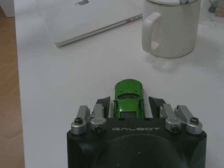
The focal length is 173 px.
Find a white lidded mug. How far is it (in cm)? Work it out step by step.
Pixel: (172, 20)
Edges: (142, 17), (198, 19)
Size in pixels = √((198 − 142)² + (19 − 17)²) = 56 px
True size ≈ 8.2 cm
Depth = focal length × true size ÷ size in pixels = 173 × 8.2 ÷ 56 = 25.3 cm
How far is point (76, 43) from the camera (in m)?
0.334
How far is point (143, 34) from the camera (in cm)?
23.6
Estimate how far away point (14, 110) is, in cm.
113.7
